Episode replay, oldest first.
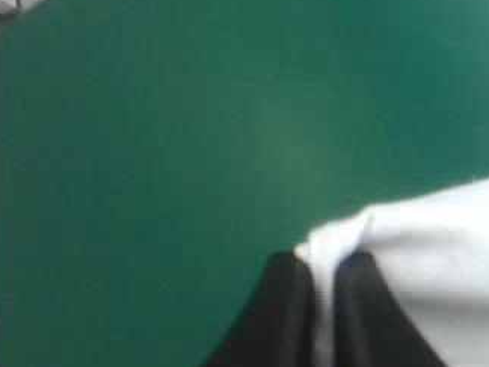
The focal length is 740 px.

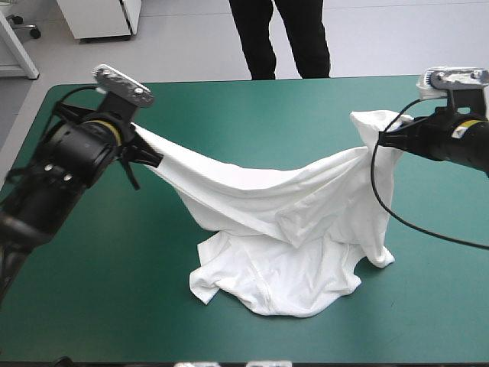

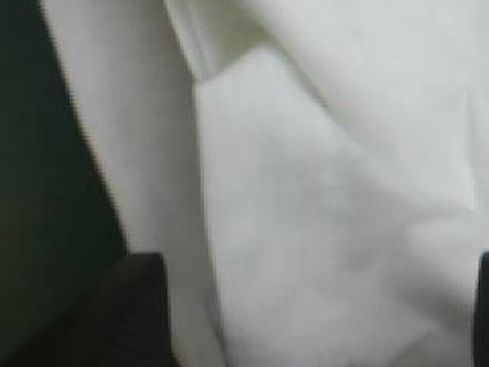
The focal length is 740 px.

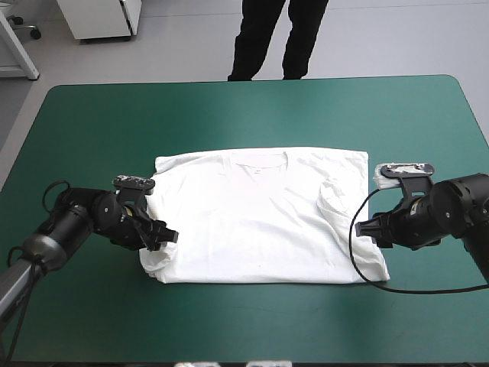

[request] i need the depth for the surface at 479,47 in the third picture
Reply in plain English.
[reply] 16.1 cm from the camera.
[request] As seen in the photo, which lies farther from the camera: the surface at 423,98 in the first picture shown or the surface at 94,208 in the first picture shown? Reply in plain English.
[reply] My answer is the surface at 94,208 in the first picture shown.
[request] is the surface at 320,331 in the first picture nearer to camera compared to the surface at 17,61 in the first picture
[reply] Yes
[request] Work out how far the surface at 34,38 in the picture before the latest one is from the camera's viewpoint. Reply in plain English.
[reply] Its depth is about 16.8 cm.
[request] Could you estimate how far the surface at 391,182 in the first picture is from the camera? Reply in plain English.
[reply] Its depth is about 43.4 cm.
